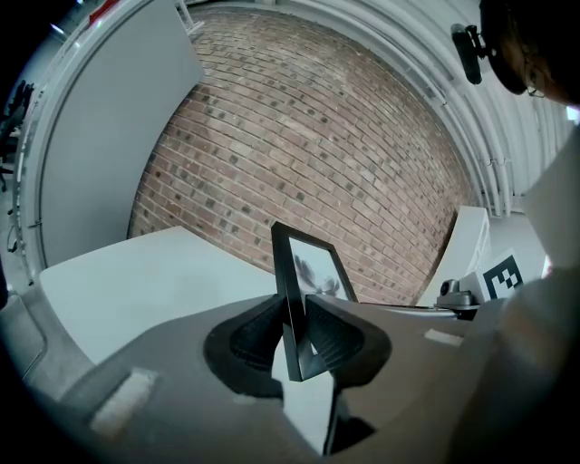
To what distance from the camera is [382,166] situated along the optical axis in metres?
0.652

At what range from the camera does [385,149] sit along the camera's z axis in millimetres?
636

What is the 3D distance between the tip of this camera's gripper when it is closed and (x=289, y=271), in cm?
2.1

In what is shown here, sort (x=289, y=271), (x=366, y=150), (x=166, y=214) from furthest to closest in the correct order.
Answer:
1. (x=366, y=150)
2. (x=166, y=214)
3. (x=289, y=271)

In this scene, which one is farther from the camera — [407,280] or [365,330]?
[407,280]

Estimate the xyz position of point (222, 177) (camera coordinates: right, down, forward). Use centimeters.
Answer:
(-31.7, -24.0, 56.7)

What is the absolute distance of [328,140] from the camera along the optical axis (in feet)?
1.951

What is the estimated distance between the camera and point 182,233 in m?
0.514

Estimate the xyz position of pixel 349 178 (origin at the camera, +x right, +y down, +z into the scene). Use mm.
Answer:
(293, -256, 643)

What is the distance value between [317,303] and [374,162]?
2.702 feet

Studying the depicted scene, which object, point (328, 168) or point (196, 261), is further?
point (328, 168)

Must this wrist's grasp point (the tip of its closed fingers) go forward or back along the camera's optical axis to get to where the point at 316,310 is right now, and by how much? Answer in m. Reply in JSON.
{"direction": "back", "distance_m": 0.024}

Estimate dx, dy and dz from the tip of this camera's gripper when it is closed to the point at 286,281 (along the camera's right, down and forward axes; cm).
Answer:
(-1.2, -0.9, 0.2)

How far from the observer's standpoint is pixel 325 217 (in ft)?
2.175

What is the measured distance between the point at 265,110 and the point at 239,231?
1.990ft

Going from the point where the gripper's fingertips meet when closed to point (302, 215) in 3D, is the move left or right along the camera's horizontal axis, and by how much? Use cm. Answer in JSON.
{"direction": "right", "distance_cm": 4.3}

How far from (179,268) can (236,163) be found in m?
0.484

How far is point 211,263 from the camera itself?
0.465 meters

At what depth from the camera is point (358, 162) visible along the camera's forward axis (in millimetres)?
632

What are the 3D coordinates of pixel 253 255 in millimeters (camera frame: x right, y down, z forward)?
(-187, 127, 649)

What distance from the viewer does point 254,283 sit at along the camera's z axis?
50.4cm

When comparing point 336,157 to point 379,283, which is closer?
point 336,157

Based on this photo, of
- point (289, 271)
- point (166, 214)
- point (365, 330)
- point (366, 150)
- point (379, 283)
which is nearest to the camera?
point (365, 330)

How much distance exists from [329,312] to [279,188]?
592 millimetres

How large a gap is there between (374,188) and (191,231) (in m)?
0.981

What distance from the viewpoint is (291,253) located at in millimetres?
130

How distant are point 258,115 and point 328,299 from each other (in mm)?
764
